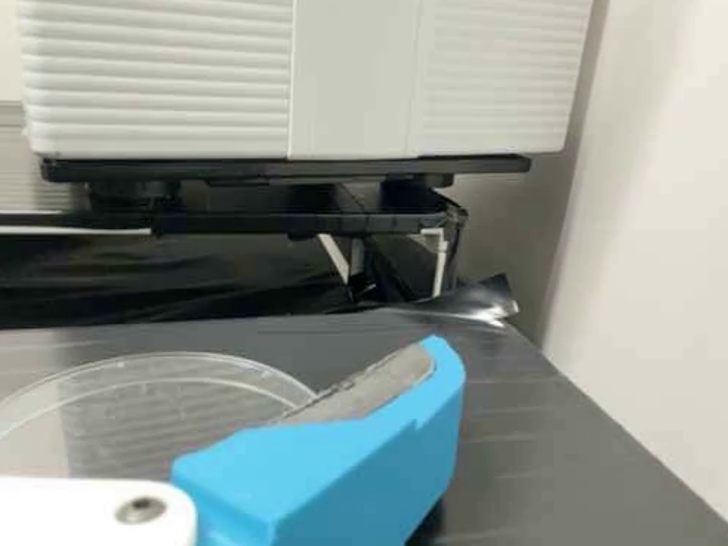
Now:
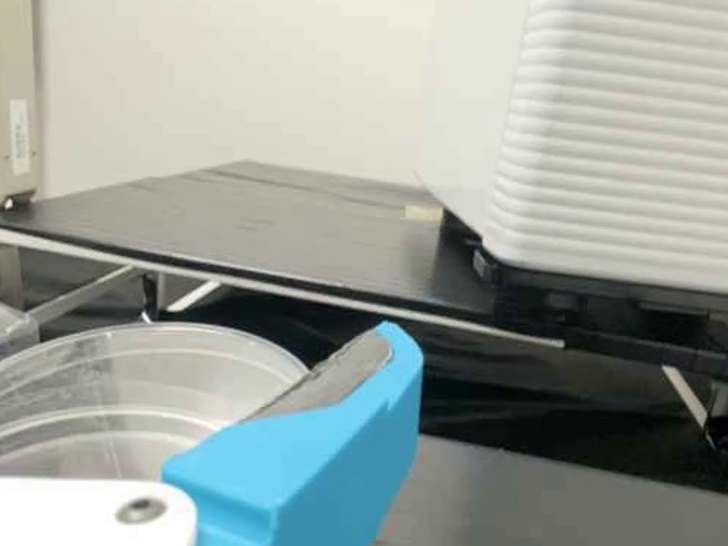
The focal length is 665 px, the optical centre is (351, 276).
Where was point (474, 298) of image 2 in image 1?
[73, 202]
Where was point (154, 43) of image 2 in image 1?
out of view
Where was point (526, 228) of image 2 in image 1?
[57, 121]
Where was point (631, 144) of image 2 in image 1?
[133, 27]
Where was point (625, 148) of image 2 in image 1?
[129, 32]
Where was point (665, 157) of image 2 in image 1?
[168, 37]
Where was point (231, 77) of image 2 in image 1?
out of view
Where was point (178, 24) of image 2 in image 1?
out of view
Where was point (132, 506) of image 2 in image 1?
on the gripper
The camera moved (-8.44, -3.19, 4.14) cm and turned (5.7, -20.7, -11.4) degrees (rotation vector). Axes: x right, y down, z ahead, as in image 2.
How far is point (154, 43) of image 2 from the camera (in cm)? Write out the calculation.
Match in image 1: out of view, so can't triangulate
Depth by eye ≈ 96.7 cm
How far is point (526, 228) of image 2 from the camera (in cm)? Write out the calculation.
Match in image 1: (57, 121)
Lens distortion: small
With the camera's turn undone = (57, 121) rotated by (-5.7, 20.7, 11.4) degrees = (342, 172)
Shift in x = 342 - 526 = -184 px
Pixels from centre = 342 - 351 = -9 px
Depth = (focal length · move right - pixels from centre · move ahead) / shift = (665 · (-8.44) - (-9) · 4.14) / (-184) = (-5612.6 - (-37.26)) / (-184) = -5575.34 / (-184) = 30.3 cm
